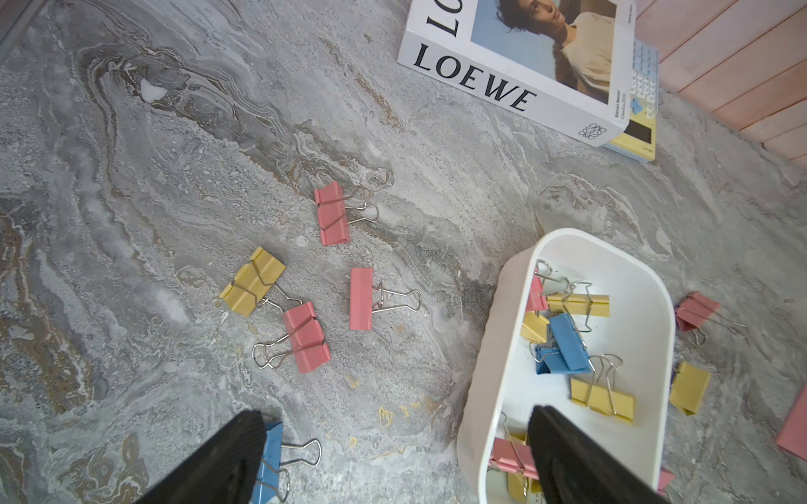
**Question:** From the camera's perspective, should a hand pushing the yellow clip near [690, 382] sideways away from the gripper start on its left or right side?
**Answer:** left

**Question:** If I tell a helper to swap the pink clip near [304, 328] with the yellow clip near [690, 382], in which direction would they carry the yellow clip near [690, 382] across the image, right or left?
**Answer:** left

**Question:** Suppose the blue clip near [570, 342] leans over sideways onto the pink clip near [304, 328]. Which side of the blue clip near [570, 342] should be propped, right or left, camera's view?
**Answer:** left

